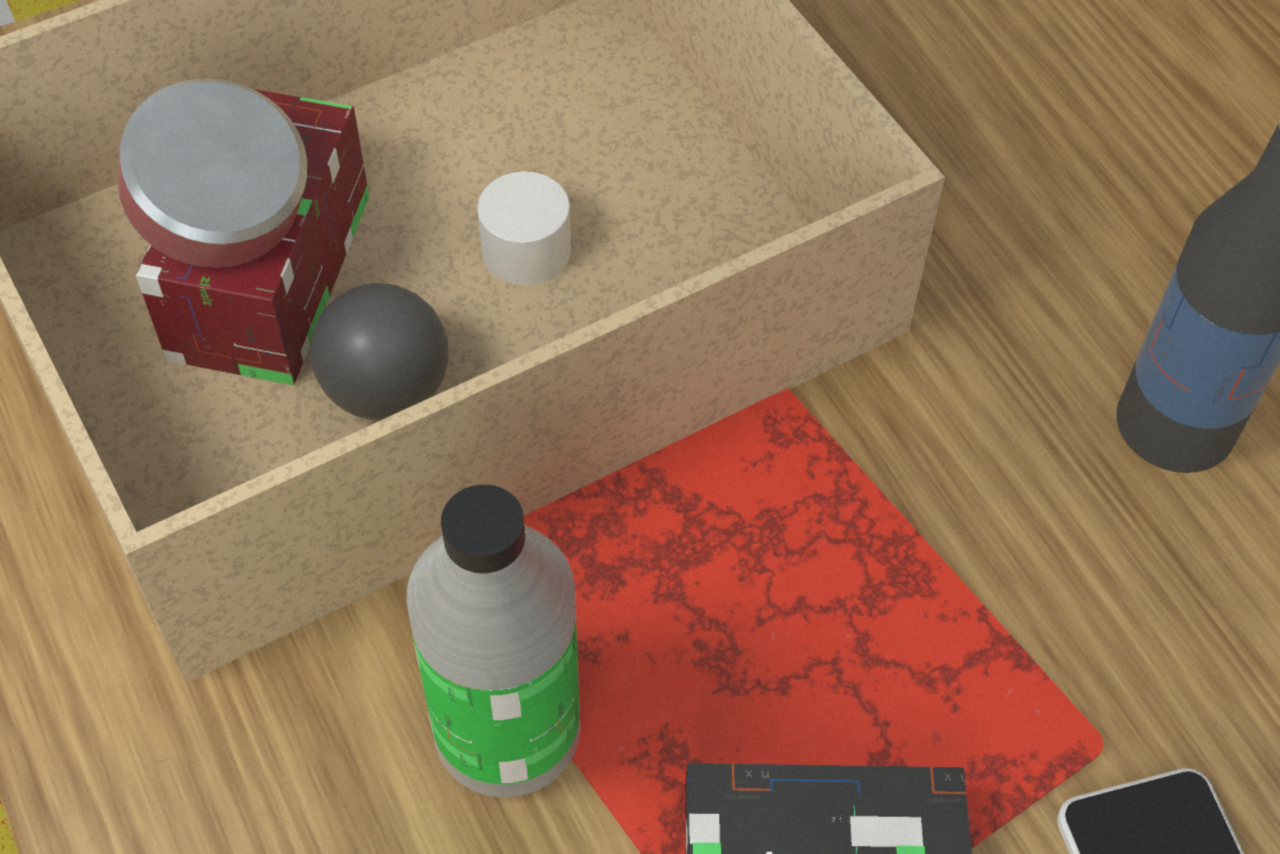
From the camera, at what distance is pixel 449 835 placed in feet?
2.552

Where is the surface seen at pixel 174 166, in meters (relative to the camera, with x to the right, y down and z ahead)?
(-0.213, -0.119, 0.822)

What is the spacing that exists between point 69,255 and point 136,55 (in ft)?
0.370

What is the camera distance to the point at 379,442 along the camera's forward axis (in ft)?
2.460

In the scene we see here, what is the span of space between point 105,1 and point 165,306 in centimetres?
15.6

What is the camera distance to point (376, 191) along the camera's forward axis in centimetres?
97.3

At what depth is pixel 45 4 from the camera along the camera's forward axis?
2206 mm

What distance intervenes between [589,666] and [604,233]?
0.254m

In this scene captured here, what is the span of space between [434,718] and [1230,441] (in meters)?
0.407

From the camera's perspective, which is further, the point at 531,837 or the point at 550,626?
the point at 531,837

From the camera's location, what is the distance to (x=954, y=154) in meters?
0.997

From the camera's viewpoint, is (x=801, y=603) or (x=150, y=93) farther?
(x=150, y=93)

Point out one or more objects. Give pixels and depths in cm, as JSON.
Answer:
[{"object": "ball", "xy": [379, 350], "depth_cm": 84.1}, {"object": "cylinder", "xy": [524, 228], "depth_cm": 91.3}]

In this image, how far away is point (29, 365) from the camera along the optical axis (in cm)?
91.1

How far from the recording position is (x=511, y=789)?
77.7 centimetres

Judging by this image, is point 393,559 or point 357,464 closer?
point 357,464

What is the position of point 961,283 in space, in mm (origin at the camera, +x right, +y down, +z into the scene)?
(170, -76, 947)

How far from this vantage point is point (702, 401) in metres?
0.870
